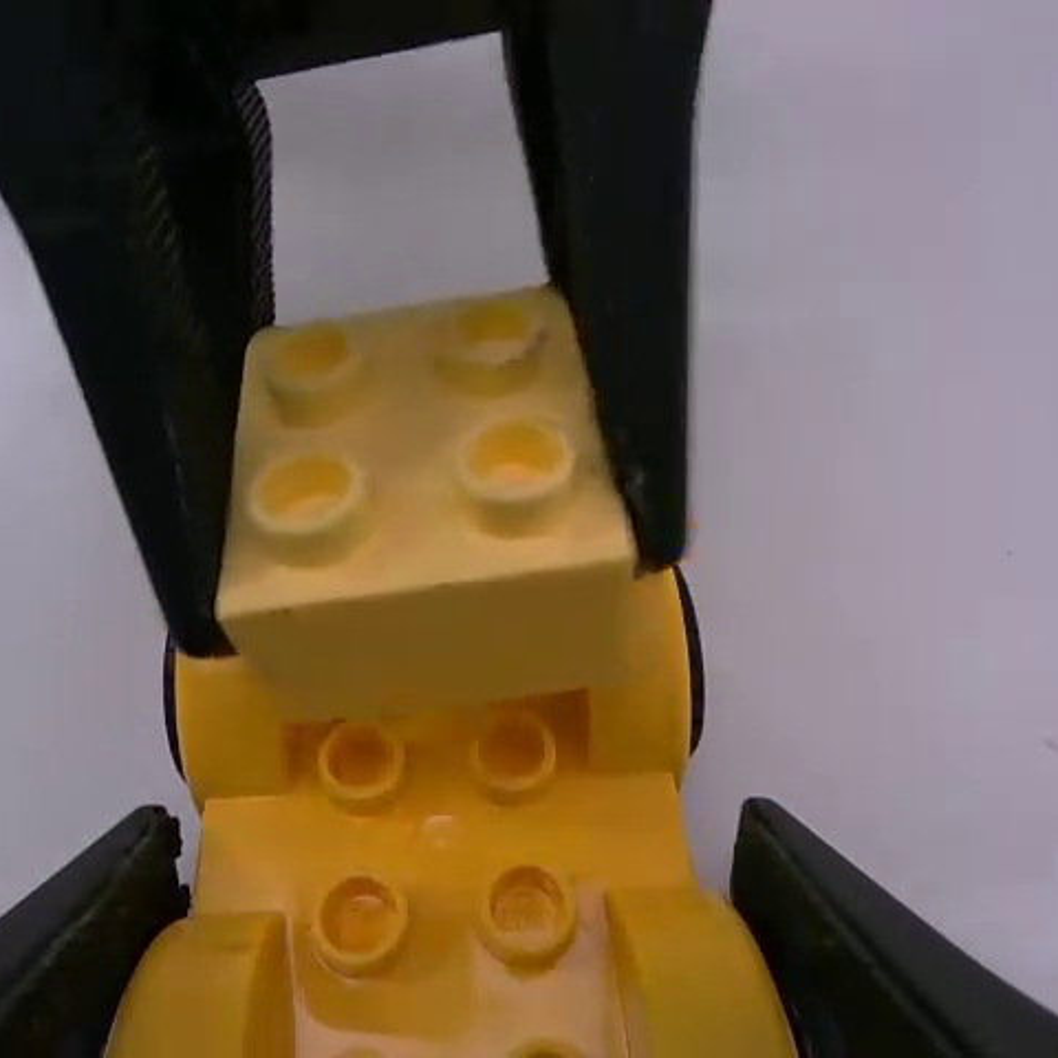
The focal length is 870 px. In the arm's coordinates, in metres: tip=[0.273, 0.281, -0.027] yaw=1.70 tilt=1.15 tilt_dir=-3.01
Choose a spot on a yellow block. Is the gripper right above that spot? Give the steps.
Yellow block: at (430, 541)
Going straight down, the gripper lands at: (460, 856)
Offset right in the image: about -0.001 m
Offset up in the image: about 0.010 m
Image right, in the arm's axes = (cos(yaw), sin(yaw)) = (cos(1.70), sin(1.70)) = (-0.129, 0.992)
Image up, in the arm's axes = (-sin(yaw), cos(yaw)) = (-0.992, -0.129)
Move = offset right * image right + offset up * image up = -0.001 * (-0.129, 0.992) + 0.010 * (-0.992, -0.129) = (-0.010, -0.002) m
Target = tip + move = (0.273, 0.281) + (-0.010, -0.002) = (0.263, 0.279) m
Distance to move = sqrt((-0.010)^2 + (-0.002)^2) = 0.010 m
Lined up (within 0.02 m)? 0.010 < 0.02, so yes
